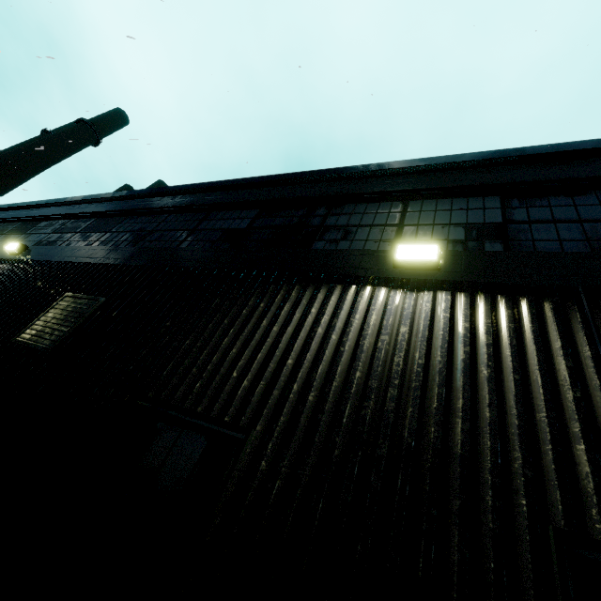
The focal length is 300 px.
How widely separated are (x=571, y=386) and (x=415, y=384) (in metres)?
1.02

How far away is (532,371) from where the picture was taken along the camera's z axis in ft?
7.35

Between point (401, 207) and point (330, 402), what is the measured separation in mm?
3328

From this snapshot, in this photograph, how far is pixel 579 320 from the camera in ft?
7.95

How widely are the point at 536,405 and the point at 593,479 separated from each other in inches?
18.3

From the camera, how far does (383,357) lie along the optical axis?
2.65 metres

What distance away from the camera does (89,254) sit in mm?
5961

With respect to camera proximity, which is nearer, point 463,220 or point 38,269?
point 463,220

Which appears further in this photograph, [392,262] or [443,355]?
[392,262]

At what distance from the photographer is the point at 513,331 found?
2.50 meters

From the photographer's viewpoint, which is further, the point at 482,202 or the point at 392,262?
the point at 482,202

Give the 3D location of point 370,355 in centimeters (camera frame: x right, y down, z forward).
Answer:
(63, 49, 270)

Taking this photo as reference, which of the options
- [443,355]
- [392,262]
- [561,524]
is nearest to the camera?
[561,524]

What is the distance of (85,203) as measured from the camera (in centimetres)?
868

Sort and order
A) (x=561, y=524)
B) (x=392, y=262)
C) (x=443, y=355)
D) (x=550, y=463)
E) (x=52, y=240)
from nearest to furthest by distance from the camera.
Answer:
(x=561, y=524) → (x=550, y=463) → (x=443, y=355) → (x=392, y=262) → (x=52, y=240)

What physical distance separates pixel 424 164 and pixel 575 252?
2.57 m

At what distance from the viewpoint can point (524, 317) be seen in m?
2.57

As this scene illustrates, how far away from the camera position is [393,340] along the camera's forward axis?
9.00 feet

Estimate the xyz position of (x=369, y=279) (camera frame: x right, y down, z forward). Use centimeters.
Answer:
(78, -24, 340)

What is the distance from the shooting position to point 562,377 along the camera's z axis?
216cm

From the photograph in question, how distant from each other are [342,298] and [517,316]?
159cm

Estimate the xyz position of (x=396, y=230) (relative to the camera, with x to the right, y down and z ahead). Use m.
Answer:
(1.34, -0.97, 4.17)

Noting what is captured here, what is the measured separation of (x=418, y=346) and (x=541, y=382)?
0.87 meters
